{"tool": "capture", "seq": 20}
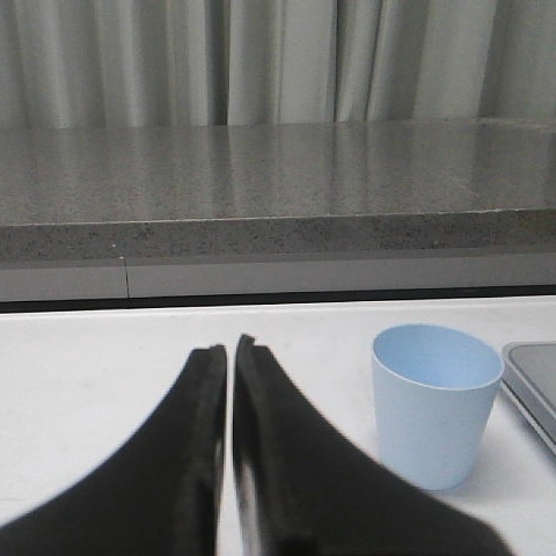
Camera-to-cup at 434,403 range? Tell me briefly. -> The camera is 0.320 m from the cup at 434,403.
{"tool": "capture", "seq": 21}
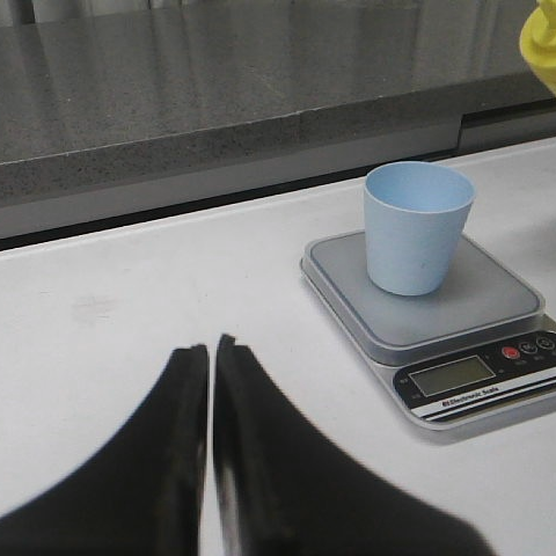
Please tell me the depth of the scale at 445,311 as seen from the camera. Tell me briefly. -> It's 0.422 m away.
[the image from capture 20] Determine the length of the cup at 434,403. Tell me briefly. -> Around 0.102 m, longest side.
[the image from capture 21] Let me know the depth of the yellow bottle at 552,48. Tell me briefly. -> It's 0.391 m away.
